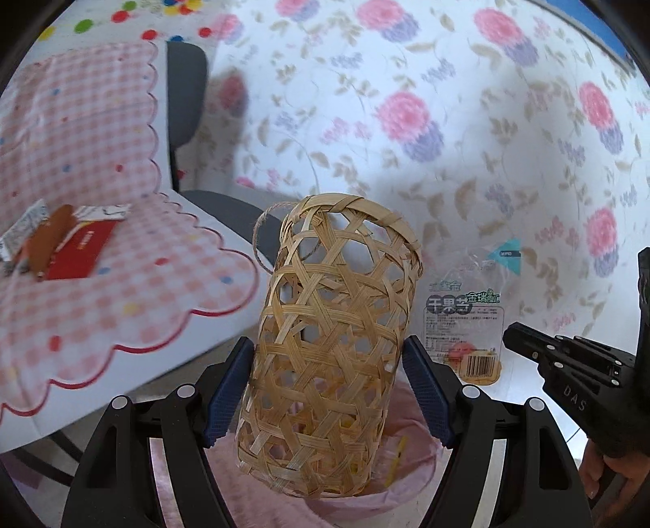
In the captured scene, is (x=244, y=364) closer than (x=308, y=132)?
Yes

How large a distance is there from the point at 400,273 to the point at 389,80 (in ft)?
1.551

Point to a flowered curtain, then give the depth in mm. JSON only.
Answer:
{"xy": [447, 121], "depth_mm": 366}

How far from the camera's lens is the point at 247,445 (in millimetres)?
95

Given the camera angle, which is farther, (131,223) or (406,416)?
(406,416)

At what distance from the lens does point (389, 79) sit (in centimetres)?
37.4

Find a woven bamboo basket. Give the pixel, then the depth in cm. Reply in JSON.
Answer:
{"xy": [329, 345], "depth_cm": 10.3}

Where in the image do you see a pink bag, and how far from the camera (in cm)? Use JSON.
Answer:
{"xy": [414, 467], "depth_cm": 29.2}

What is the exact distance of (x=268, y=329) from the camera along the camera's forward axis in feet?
0.370

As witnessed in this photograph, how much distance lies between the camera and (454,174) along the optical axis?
40.5cm

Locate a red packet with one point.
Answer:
(81, 252)

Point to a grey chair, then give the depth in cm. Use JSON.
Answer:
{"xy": [191, 101], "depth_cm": 35.7}

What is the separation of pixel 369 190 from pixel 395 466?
0.545 m

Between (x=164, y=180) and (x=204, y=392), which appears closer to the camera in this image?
(x=204, y=392)

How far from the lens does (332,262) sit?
11.6 cm

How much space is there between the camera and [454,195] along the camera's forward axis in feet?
1.382

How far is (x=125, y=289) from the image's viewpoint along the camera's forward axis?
0.180 m

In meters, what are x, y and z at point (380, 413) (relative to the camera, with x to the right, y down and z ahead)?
(0.024, 0.061, 0.099)

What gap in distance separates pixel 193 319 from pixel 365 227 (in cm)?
16.0

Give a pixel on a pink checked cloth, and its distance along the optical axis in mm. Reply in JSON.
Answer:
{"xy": [122, 292], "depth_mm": 176}

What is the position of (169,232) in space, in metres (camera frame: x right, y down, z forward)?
(-0.205, -0.058, 0.276)

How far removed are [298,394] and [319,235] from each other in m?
0.074

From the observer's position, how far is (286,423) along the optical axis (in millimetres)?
92
